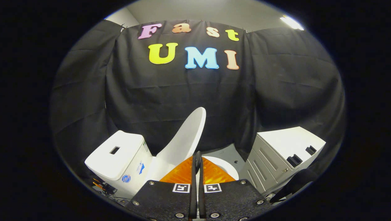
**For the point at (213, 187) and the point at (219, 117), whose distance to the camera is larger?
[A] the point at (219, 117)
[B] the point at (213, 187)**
A

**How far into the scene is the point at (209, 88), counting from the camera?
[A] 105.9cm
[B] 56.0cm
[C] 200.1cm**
A

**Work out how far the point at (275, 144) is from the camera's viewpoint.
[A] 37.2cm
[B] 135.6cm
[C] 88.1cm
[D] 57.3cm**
A

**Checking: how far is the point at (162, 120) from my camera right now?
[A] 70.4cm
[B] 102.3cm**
B

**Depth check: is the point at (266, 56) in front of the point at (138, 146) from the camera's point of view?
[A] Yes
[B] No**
B

